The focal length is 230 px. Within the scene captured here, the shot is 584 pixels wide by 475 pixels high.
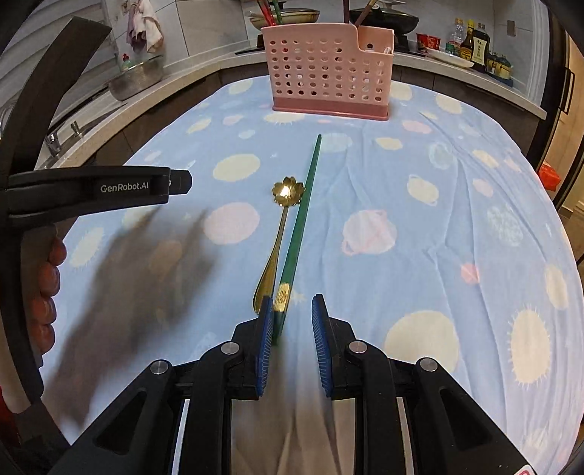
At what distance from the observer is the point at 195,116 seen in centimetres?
38.4

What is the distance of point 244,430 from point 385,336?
0.099 m

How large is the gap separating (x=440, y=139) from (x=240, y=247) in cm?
29.8

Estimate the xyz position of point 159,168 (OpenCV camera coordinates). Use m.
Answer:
(-0.066, -0.035, 0.100)

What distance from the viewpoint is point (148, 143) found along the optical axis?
0.342 meters

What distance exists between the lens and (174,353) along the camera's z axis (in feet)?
0.412

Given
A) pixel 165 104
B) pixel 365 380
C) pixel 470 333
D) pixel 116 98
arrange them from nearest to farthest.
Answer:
pixel 365 380 → pixel 470 333 → pixel 165 104 → pixel 116 98

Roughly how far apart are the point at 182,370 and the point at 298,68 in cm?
36.3

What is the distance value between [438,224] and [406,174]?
6.7 cm

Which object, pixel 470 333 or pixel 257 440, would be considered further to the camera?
pixel 470 333

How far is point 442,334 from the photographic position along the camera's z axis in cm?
11.6

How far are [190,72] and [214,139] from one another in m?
0.570

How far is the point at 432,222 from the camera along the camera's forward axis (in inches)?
6.73

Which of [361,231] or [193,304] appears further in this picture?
[361,231]

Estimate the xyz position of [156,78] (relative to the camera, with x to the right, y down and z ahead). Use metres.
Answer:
(-0.515, -0.615, 0.633)

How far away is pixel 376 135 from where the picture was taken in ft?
0.869

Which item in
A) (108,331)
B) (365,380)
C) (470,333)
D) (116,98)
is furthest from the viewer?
(116,98)

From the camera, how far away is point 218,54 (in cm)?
84.0

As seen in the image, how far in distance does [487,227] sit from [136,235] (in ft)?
1.109

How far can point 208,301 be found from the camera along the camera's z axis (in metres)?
0.148

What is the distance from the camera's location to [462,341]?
0.110m

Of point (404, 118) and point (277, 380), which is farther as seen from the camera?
point (404, 118)

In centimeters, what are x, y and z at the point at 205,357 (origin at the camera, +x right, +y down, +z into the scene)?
(-3.0, 4.1, 7.0)
